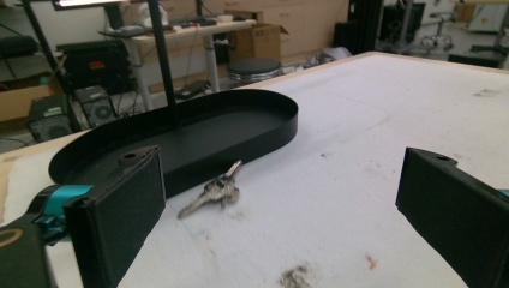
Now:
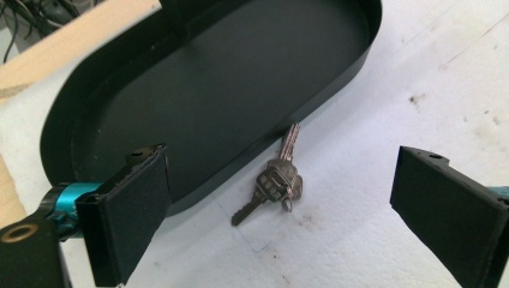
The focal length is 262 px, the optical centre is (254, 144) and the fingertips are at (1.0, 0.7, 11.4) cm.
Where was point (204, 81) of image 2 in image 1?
[183, 144]
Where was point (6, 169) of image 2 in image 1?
[7, 187]
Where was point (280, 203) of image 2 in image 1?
[219, 204]
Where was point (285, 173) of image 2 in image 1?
[226, 183]
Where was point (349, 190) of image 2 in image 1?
[275, 198]
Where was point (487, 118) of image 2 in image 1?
[372, 163]
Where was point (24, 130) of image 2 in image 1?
[38, 166]
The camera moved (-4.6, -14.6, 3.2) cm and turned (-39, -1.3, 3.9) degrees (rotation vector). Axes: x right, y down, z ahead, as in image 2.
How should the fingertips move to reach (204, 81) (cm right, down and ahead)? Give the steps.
In image 1: (183, 144)
Lens distortion: small
With the camera's turn undone = (183, 144) rotated by (39, 1.3, -3.9) degrees = (164, -60)
Parallax in y = -60 - 81 = -141 px
Pixels from centre = -60 - 144 = -204 px
Depth = (focal length * move down - pixels from centre * move ahead) / parallax = (262 * (-14.6) - (-204) * 3.2) / (-141) = (-3825.2 - (-652.8)) / (-141) = -3172.4 / (-141) = 22.5 cm
Right of the camera = (x - centre x) * depth / focal length = (204 - 254) * 22.5 / 262 = -4.3 cm
Down from the camera = (y - centre y) * depth / focal length = (81 - 144) * 22.5 / 262 = -5.4 cm
From the fingertips = (right, down, depth) - fingertips = (-4.3, -5.4, 22.5) - (1.0, 0.7, 11.4) = (-5.3, -6.1, 11.1) cm
Is that point where the fingertips would close? no
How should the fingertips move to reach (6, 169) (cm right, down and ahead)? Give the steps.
In image 1: (7, 187)
Lens distortion: small
With the camera's turn undone = (7, 187) rotated by (39, 1.3, -3.9) degrees = (-11, 16)
Parallax in y = 16 - 169 = -153 px
Pixels from centre = 16 - 144 = -128 px
Depth = (focal length * move down - pixels from centre * move ahead) / parallax = (262 * (-14.6) - (-128) * 3.2) / (-153) = (-3825.2 - (-409.6)) / (-153) = -3415.6 / (-153) = 22.3 cm
Right of the camera: about -21.4 cm
Down from the camera: about 2.2 cm
From the fingertips = (right, down, depth) - fingertips = (-21.4, 2.2, 22.3) - (1.0, 0.7, 11.4) = (-22.4, 1.5, 10.9) cm
Is that point where the fingertips would close? no
